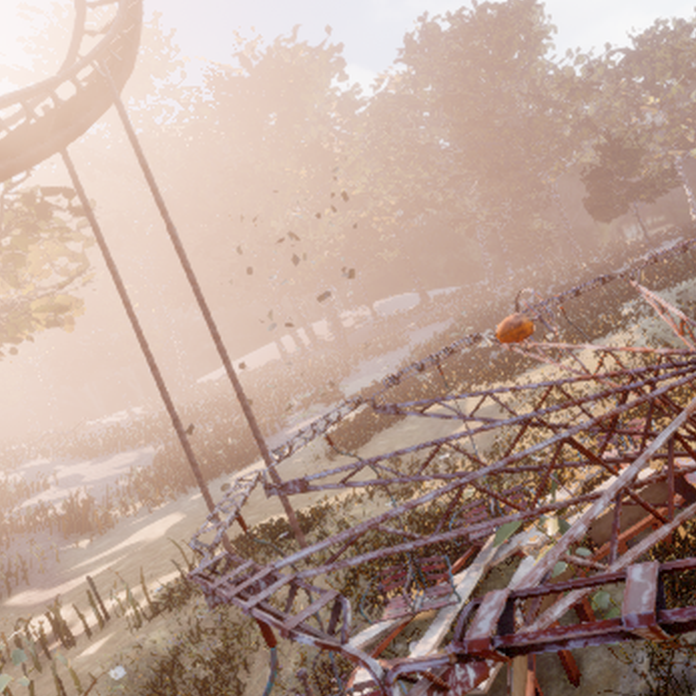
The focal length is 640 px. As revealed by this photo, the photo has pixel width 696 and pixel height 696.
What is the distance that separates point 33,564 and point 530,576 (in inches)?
1063

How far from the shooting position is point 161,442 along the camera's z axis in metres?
45.2

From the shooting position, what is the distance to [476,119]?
63.8 m

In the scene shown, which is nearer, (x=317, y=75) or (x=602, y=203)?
(x=602, y=203)

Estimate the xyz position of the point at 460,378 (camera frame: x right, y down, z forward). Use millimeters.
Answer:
(4625, 1064, 25826)

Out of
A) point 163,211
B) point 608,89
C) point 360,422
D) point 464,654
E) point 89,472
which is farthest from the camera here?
point 608,89

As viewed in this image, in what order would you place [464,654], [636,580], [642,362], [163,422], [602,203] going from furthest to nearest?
[163,422] → [602,203] → [642,362] → [464,654] → [636,580]

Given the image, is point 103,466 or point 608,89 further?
point 608,89

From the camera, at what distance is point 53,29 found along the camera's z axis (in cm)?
6117

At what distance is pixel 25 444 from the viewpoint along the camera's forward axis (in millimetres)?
52276

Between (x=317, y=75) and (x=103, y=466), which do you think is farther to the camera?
(x=317, y=75)

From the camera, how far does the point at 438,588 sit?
350 inches

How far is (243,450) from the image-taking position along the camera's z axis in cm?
3436

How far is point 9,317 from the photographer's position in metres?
23.2

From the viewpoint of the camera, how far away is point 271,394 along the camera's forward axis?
1890 inches

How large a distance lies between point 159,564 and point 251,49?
5932 centimetres

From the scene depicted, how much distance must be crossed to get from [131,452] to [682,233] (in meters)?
42.4

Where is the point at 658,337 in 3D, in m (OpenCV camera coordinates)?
(10.54, -0.40, 20.71)

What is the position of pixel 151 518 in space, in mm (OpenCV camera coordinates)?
(-7720, 6610, 28199)

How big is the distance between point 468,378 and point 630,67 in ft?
164

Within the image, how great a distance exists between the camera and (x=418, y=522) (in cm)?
1412

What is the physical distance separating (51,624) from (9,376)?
6654cm

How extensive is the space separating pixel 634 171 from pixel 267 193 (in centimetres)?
3350
